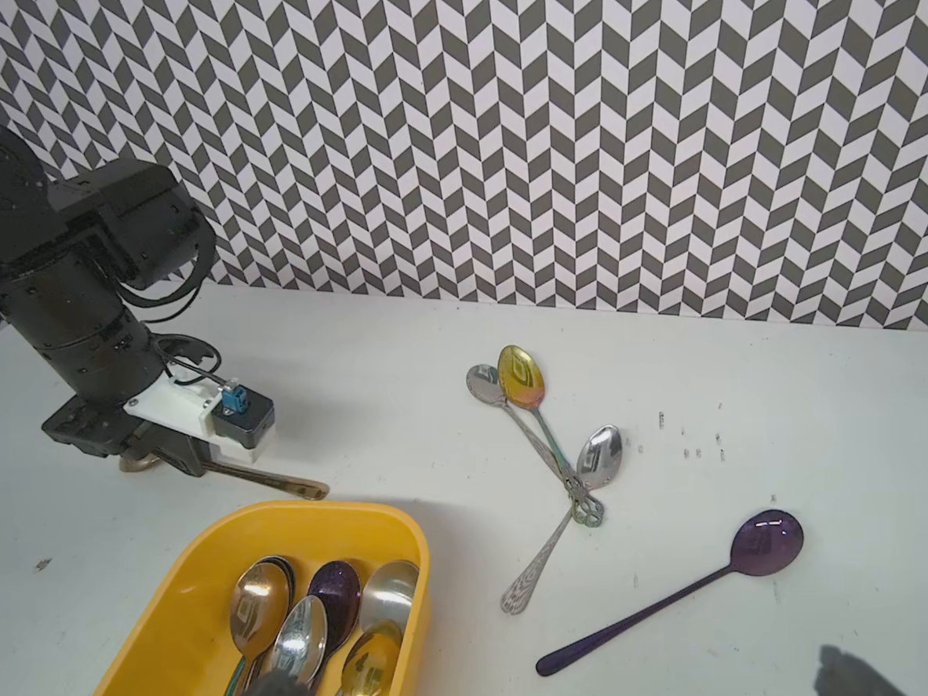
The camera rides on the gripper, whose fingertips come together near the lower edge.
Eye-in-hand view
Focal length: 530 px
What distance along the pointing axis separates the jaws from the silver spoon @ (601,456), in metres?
Looks like 0.311 metres.
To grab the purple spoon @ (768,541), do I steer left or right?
Looks like right.
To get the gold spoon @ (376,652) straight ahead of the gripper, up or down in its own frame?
In the tool frame, the vertical direction toward the gold spoon @ (376,652) is down.
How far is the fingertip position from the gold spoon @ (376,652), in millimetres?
278 millimetres away.
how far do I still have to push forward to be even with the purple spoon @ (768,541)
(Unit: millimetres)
Around 232 millimetres forward.
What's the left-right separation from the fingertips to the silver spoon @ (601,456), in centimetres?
Roughly 6.7 centimetres right for the silver spoon @ (601,456).
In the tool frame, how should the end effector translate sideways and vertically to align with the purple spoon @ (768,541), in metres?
The alignment correction needed for the purple spoon @ (768,541) in the gripper's own frame is 0.177 metres right and 0.182 metres down.
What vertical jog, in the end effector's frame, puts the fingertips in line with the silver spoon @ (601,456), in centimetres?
For the arm to point straight at the silver spoon @ (601,456), its up/down shift in the end effector's frame is 16.8 centimetres down.
